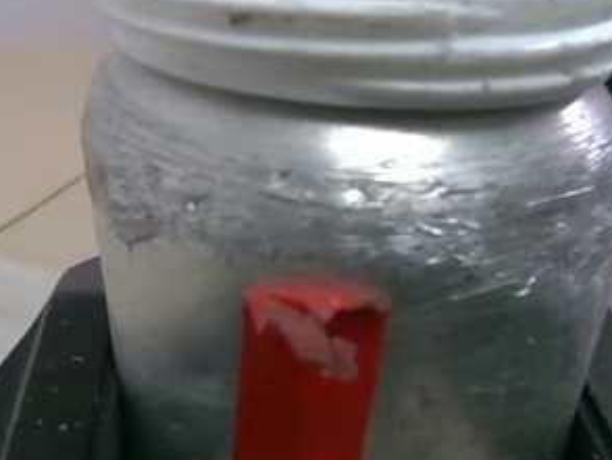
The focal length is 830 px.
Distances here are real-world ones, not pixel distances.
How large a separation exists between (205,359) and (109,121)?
19 millimetres

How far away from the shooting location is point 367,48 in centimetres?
5.3

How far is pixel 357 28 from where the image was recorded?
2.08 inches

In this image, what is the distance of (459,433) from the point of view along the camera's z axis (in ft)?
0.204

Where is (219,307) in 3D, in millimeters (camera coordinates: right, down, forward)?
(-6, 6, 59)

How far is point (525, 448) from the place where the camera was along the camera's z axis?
65 mm

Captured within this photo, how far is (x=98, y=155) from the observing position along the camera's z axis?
6.2 centimetres

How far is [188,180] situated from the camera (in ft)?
0.189

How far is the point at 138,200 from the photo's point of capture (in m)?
0.060

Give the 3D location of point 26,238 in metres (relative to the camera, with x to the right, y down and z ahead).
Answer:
(-0.134, 0.004, 0.383)

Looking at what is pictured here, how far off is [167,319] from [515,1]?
0.033 metres

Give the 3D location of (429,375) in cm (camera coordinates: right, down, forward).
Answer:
(0.9, 1.0, 6.0)

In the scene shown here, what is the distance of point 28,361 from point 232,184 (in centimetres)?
2.6

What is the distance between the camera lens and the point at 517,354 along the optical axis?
0.061 metres

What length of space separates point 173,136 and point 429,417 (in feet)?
0.091

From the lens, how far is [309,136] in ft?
0.184
